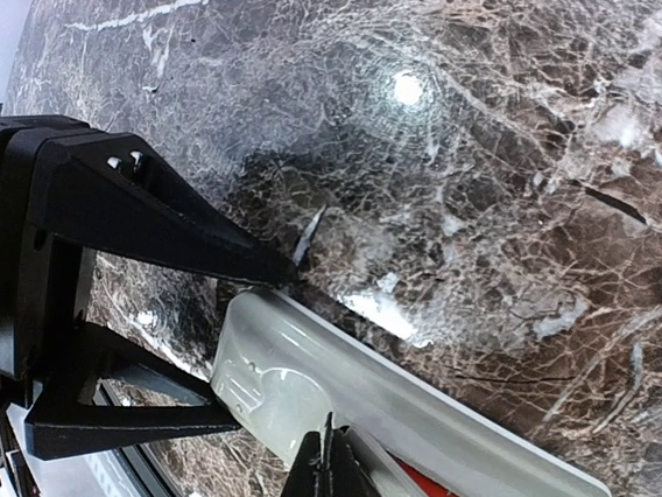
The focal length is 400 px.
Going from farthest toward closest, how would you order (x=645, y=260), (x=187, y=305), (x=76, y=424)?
1. (x=187, y=305)
2. (x=76, y=424)
3. (x=645, y=260)

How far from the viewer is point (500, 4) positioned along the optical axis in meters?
0.089

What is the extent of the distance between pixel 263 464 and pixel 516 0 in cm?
18.5

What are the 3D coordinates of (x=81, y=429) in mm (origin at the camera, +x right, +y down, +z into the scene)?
(-77, 56, 98)

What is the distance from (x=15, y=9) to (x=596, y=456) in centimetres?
75.2

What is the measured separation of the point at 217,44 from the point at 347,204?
96mm

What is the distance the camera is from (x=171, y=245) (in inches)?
3.79

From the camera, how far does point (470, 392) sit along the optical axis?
100mm

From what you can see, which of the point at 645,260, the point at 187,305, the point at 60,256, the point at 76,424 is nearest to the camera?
the point at 645,260

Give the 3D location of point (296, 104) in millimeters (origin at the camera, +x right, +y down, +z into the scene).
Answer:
(-11, -48, 128)

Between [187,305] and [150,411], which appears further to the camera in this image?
[187,305]

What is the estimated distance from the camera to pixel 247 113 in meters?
0.141

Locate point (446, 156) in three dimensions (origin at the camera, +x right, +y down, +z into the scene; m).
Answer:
(0.031, -0.024, 0.102)

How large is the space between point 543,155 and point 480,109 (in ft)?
0.068

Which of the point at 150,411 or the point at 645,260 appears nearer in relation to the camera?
the point at 645,260

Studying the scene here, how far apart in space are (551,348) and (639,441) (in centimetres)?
3.8

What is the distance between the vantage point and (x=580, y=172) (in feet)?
0.271

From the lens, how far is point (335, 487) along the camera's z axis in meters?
0.068

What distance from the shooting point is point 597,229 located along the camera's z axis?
8.1 centimetres

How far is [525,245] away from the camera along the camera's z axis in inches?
3.61

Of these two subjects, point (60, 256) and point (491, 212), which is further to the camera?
point (60, 256)

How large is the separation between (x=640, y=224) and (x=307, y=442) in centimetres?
9.4

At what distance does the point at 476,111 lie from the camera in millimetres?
96
